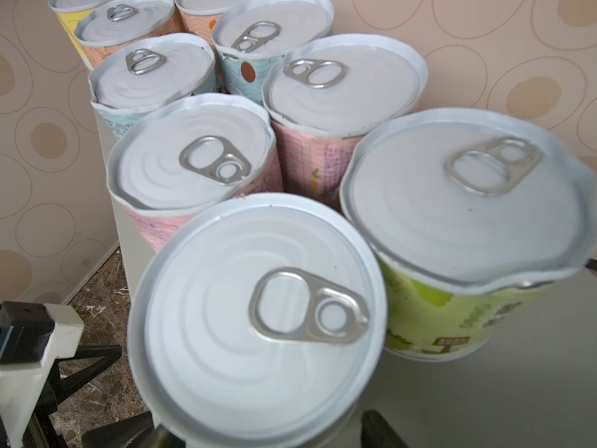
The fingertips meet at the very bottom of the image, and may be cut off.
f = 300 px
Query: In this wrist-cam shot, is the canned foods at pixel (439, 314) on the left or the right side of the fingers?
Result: The side of the gripper that the canned foods at pixel (439, 314) is on is the right.
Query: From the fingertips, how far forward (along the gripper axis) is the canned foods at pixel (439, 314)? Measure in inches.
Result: The fingertips would draw even with the canned foods at pixel (439, 314) after a forward move of 0.4 inches.
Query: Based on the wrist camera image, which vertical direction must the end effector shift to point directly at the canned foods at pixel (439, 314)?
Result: From the wrist cam's viewpoint, getting the tool on the canned foods at pixel (439, 314) means going up.
